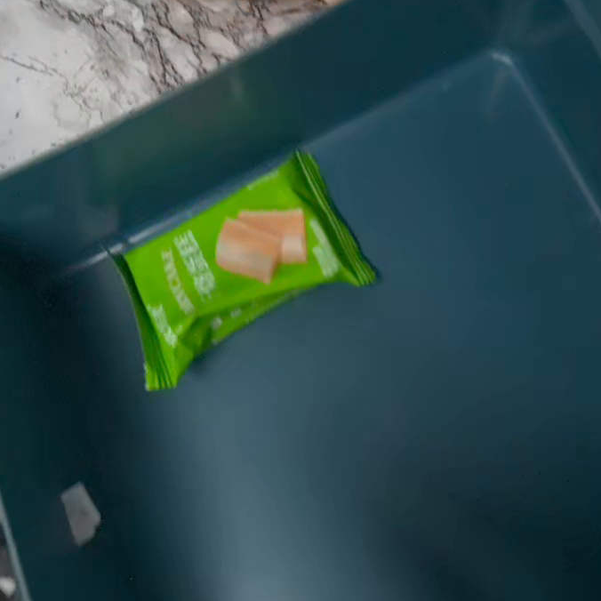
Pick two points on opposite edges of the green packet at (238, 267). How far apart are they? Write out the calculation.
True span ≈ 7.7 cm
Edge pixels: (137, 320), (338, 215)
Span in pixels = √((338 - 137)² + (320 - 215)²) = 227 px
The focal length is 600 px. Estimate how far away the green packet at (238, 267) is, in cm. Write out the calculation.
Distance = focal length · true span / span in pixels = 600 · 7.7 / 227 = 20.4 cm
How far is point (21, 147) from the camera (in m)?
0.322
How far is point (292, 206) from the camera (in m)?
0.205
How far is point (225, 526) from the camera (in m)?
0.202
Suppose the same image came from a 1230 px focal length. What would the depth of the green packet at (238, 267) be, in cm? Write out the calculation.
Distance = focal length · true span / span in pixels = 1230 · 7.7 / 227 = 41.7 cm
